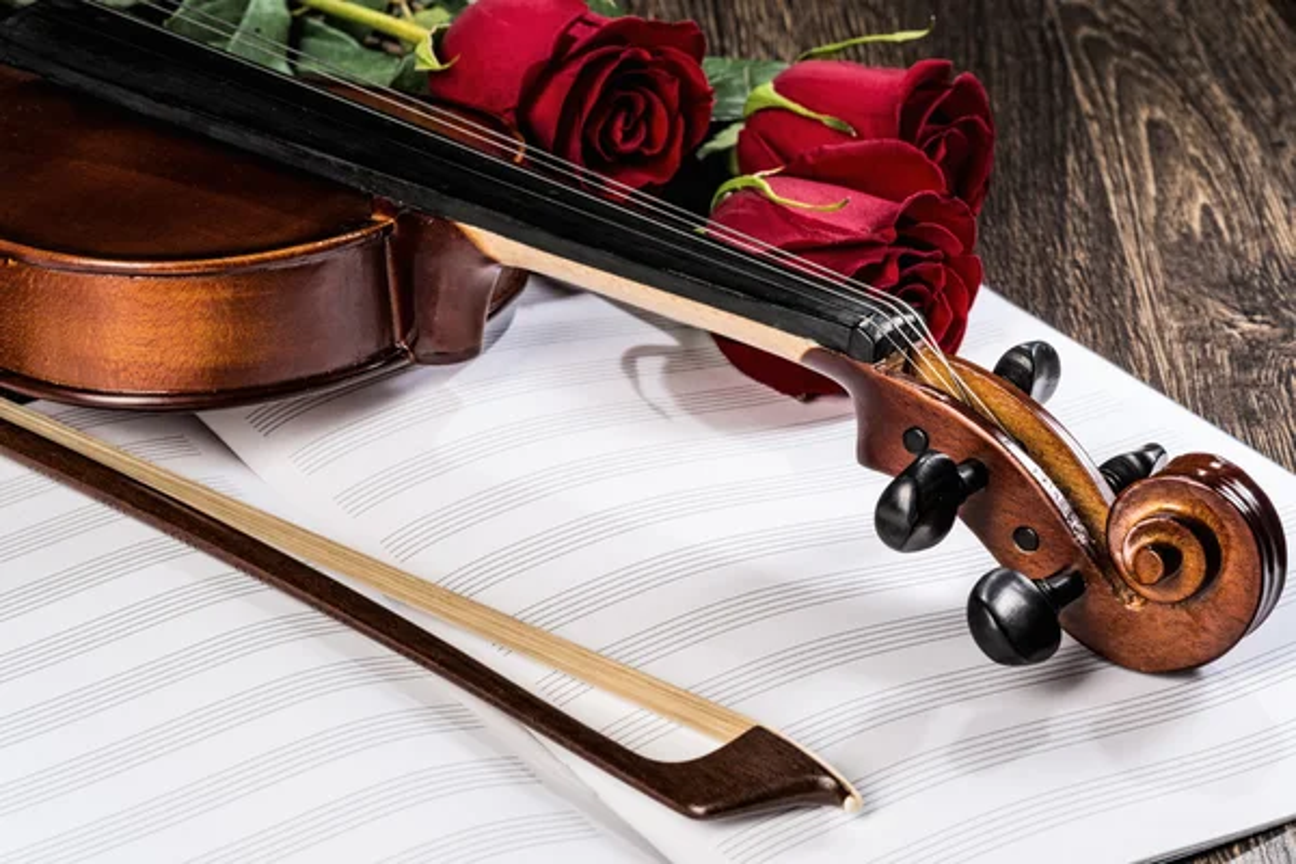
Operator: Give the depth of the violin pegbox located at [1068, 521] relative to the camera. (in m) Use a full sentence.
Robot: In this image, the depth of the violin pegbox located at [1068, 521] is roughly 0.623 m.
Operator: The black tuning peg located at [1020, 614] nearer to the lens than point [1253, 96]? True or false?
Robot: true
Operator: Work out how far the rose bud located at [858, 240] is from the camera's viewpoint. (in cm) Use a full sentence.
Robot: Measured from the camera, the rose bud located at [858, 240] is 69.5 cm away.
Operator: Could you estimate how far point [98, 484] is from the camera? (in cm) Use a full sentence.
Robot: The range from the camera to point [98, 484] is 67.6 cm.
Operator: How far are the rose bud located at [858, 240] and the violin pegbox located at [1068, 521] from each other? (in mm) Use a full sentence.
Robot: The distance from the rose bud located at [858, 240] to the violin pegbox located at [1068, 521] is 106 mm.
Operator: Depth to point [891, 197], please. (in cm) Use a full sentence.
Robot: Relative to the camera, point [891, 197] sits at a depth of 72.0 cm.
